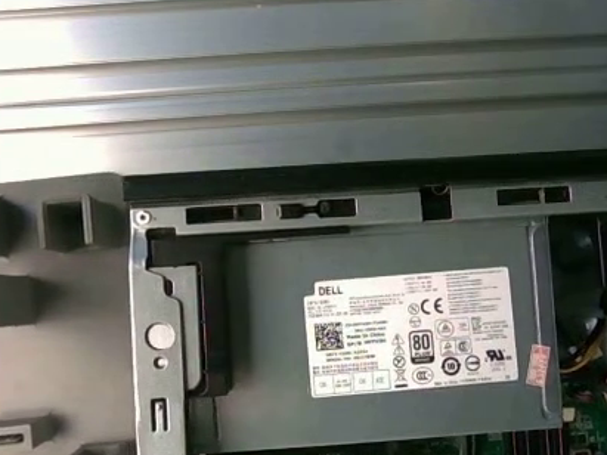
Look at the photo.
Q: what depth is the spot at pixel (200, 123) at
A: It's about 0.382 meters away.
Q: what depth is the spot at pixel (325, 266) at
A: It's about 0.216 meters away.
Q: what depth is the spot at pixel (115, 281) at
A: It's about 0.366 meters away.
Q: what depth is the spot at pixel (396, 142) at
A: It's about 0.382 meters away.
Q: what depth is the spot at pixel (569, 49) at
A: It's about 0.390 meters away.
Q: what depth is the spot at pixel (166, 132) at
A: It's about 0.381 meters away.
